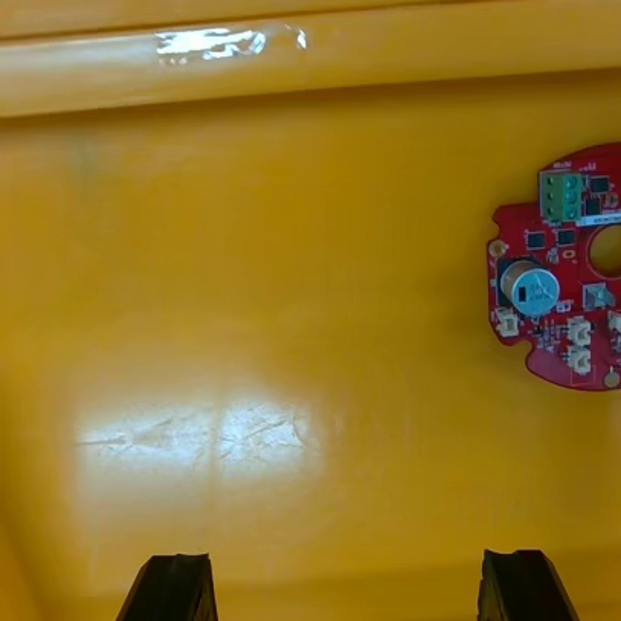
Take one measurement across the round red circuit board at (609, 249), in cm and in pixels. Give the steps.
True size ≈ 8.9 cm
Edge pixels: (609, 144), (609, 388)
Size in pixels = 388 - 144 = 244 px
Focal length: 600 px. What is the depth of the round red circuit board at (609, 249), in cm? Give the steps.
Distance = focal length * true size / size in pixels = 600 * 8.9 / 244 = 21.9 cm
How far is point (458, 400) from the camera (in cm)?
24.4
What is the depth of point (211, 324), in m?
0.223
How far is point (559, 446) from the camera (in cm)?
25.8
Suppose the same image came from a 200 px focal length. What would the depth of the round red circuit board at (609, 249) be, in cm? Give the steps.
Distance = focal length * true size / size in pixels = 200 * 8.9 / 244 = 7.3 cm
